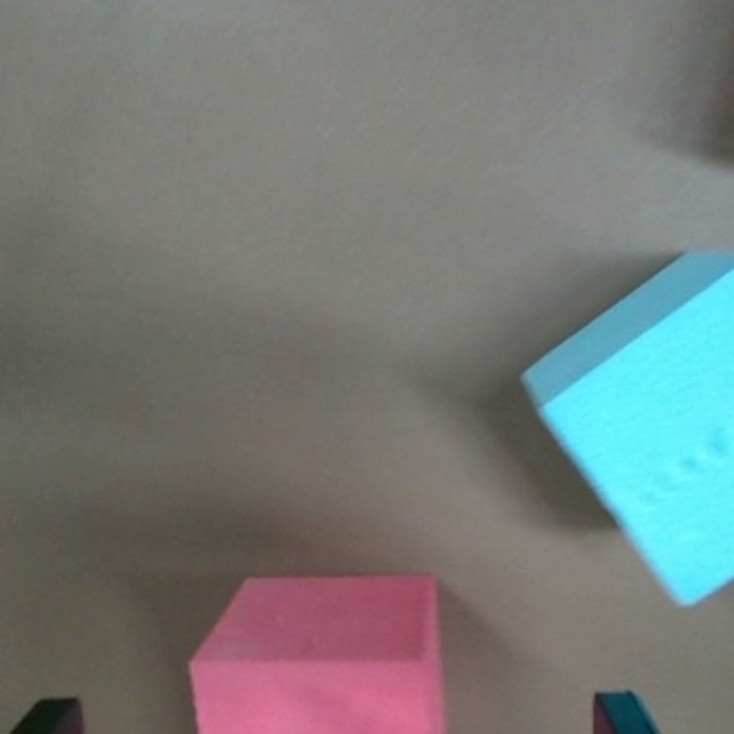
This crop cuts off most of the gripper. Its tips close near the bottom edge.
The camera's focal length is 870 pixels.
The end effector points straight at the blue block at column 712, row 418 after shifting 8.1 centimetres right and 5.1 centimetres up.
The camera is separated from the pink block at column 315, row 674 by 20.6 centimetres.
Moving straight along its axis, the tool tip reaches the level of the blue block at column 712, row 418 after 3.2 centimetres.
